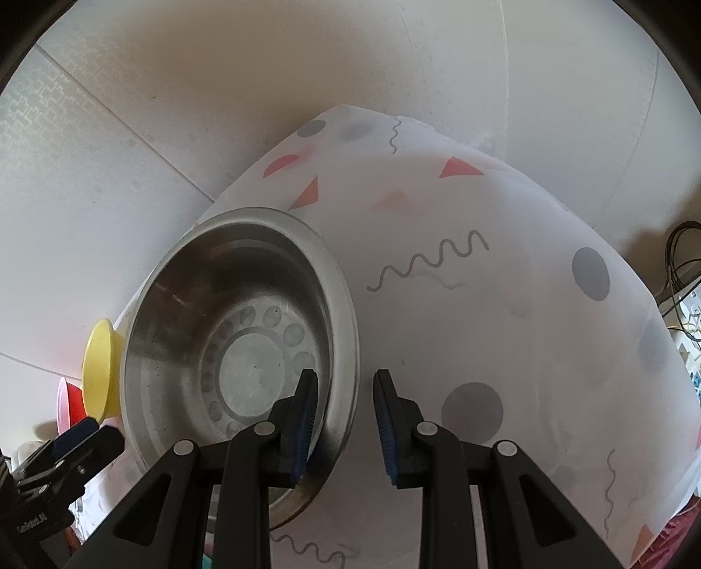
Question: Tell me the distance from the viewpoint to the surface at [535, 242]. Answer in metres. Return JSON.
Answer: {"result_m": 0.121}

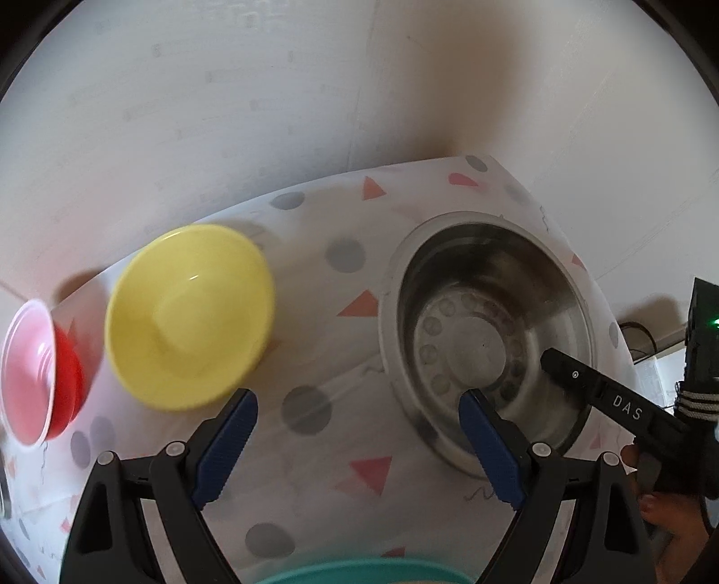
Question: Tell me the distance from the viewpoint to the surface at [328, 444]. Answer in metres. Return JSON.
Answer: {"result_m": 0.159}

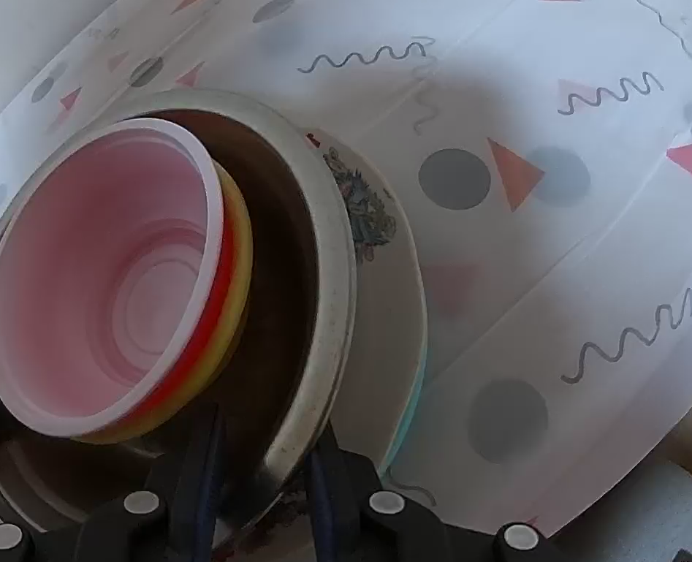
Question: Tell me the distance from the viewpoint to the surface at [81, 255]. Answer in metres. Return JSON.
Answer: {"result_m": 0.160}

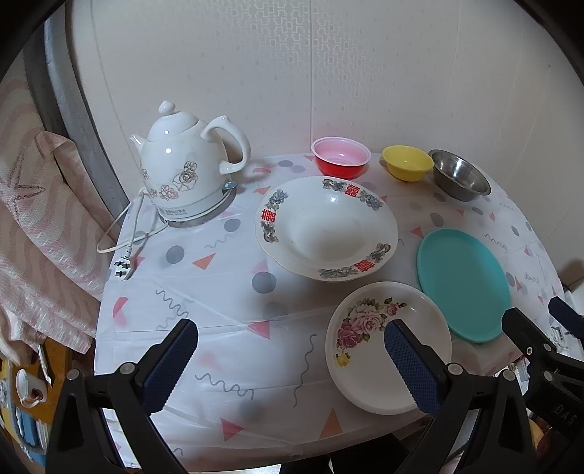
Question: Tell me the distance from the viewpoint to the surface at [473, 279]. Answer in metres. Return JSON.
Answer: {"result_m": 0.260}

